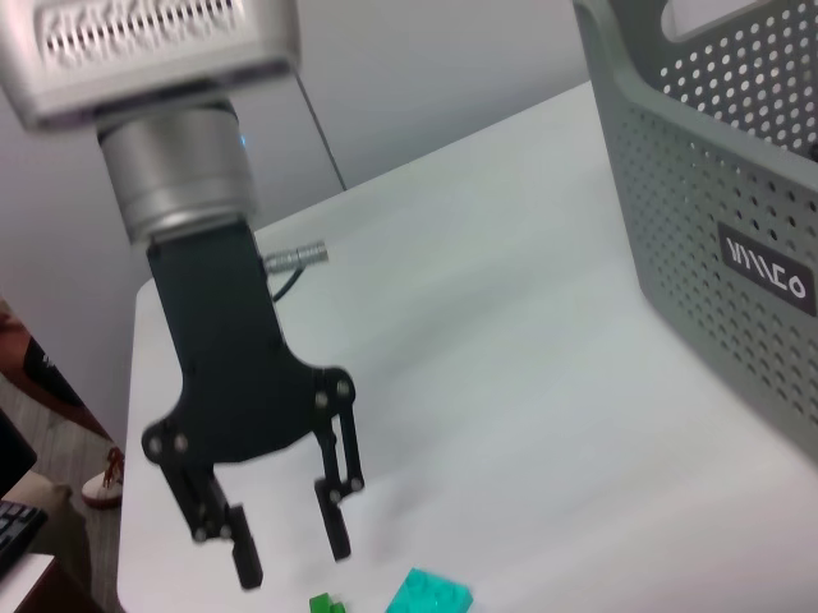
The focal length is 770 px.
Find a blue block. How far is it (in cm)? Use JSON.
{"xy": [424, 593], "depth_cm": 35.3}
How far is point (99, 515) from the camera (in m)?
1.67
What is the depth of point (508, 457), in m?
0.41
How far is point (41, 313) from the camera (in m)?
0.85
